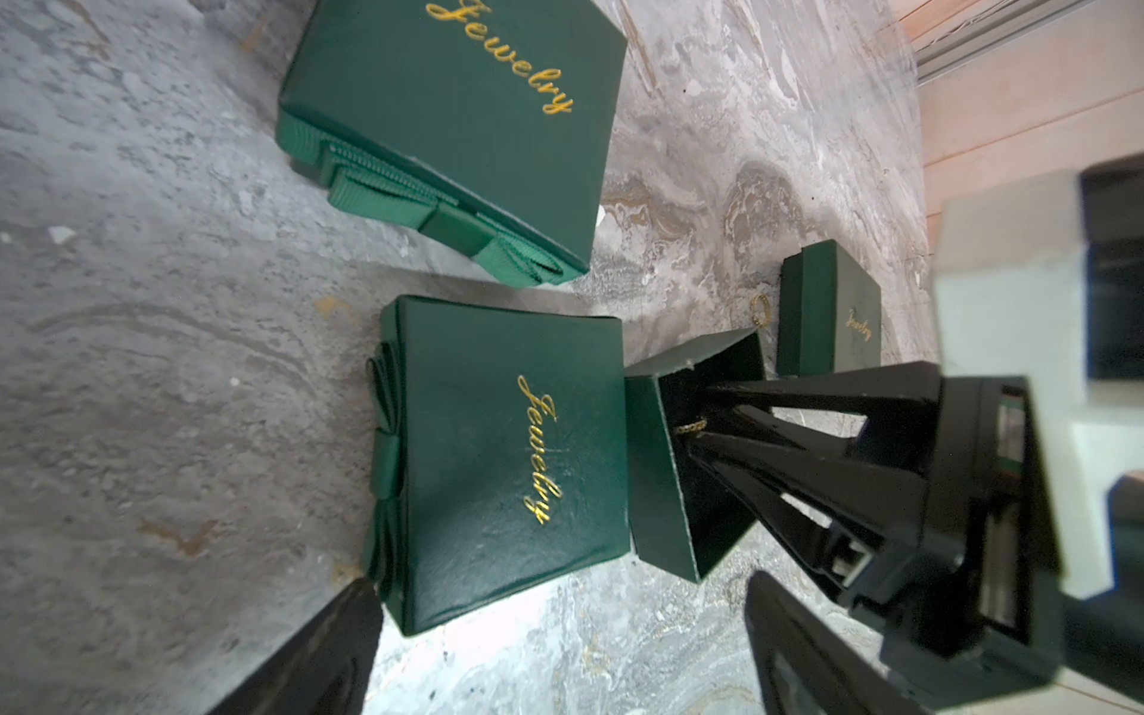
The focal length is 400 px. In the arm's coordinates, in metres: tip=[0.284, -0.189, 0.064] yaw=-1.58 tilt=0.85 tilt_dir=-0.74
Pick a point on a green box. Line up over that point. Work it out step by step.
Green box: at (474, 532)
Going straight down, the gripper lands at: (503, 559)
Error right in the image: about -0.010 m
Error up in the image: about 0.009 m
Image right, in the arm's axes = (cos(yaw), sin(yaw)) = (cos(-1.58), sin(-1.58)) = (-0.009, -1.000)
Image up, in the arm's axes = (-sin(yaw), cos(yaw)) = (1.000, -0.009)
Move = error right * image right + error up * image up = -0.010 * (-0.009, -1.000) + 0.009 * (1.000, -0.009) = (0.009, 0.010) m
New position = tip + move = (0.284, -0.189) + (0.009, 0.010) = (0.293, -0.179) m
Length of the move = sqrt(0.009^2 + 0.010^2) = 0.013 m
Already lined up (within 0.02 m)? 0.013 < 0.02, so yes
